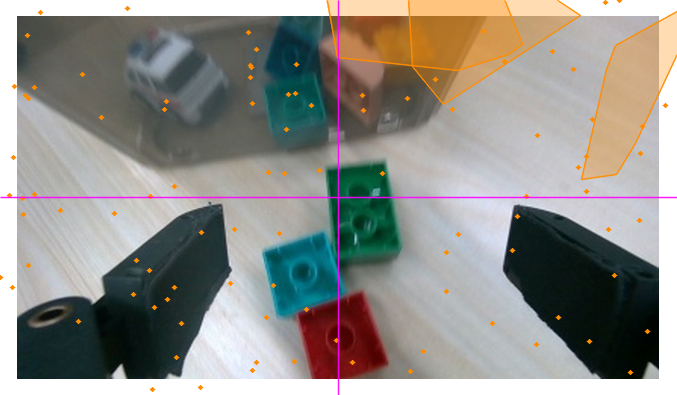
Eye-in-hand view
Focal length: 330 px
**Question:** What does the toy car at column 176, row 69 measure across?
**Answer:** 1.5 inches

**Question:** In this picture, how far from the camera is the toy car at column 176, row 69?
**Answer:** 4.9 inches

